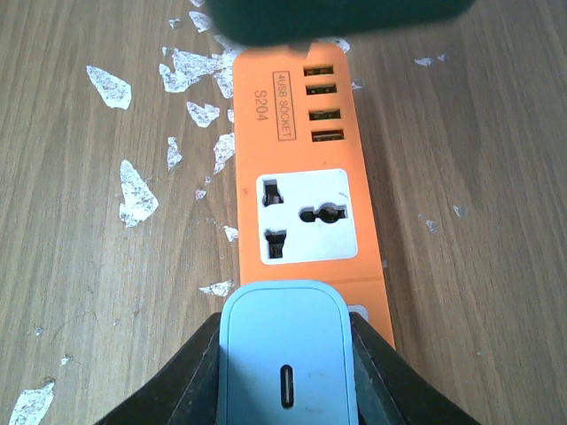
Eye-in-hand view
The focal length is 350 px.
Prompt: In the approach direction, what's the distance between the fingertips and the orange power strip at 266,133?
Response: 2.5 in

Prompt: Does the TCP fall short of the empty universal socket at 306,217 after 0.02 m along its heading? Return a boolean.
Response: True

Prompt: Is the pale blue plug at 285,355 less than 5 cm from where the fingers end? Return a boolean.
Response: True

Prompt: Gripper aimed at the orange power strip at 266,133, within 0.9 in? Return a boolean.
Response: False

